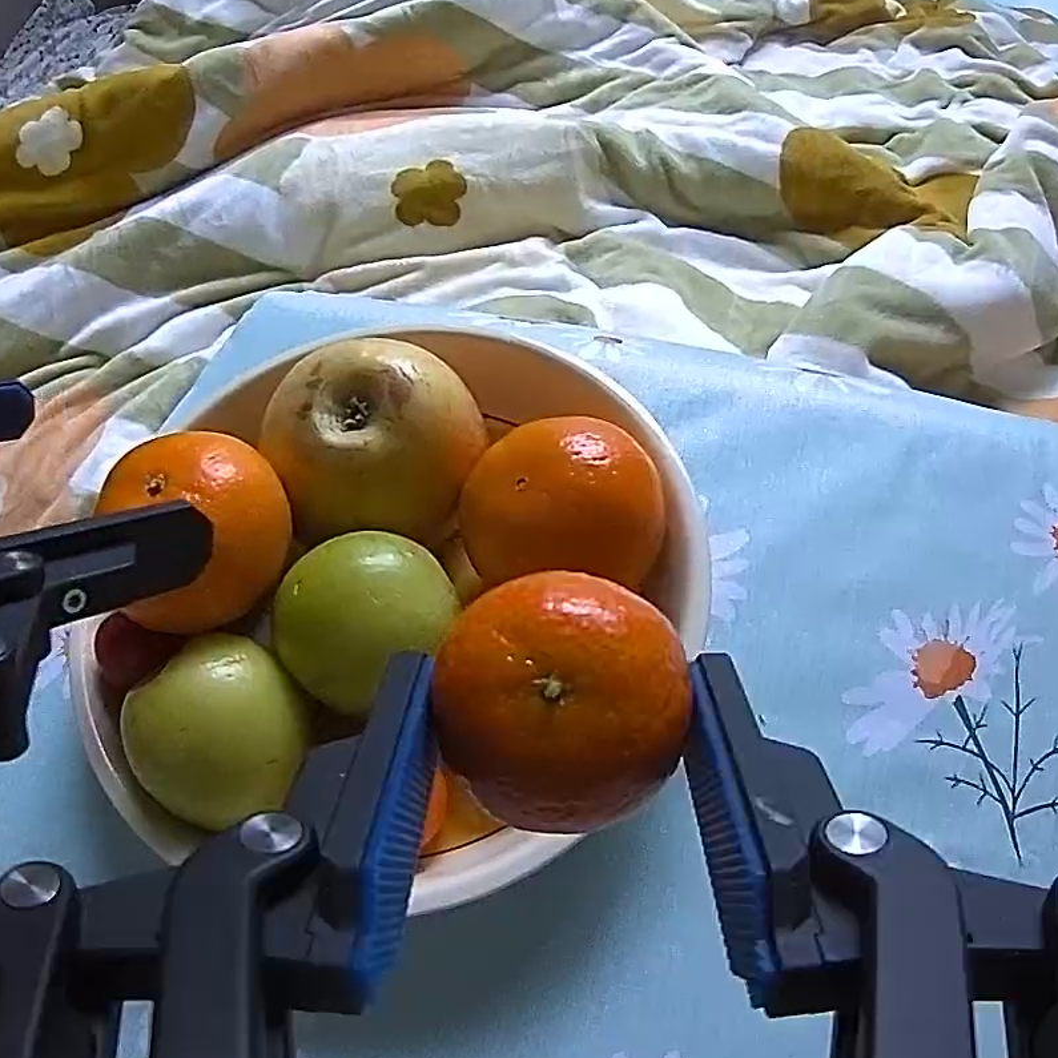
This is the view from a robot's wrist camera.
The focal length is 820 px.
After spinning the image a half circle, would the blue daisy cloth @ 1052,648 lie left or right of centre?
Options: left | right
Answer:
left
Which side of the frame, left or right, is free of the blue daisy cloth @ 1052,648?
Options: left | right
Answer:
left
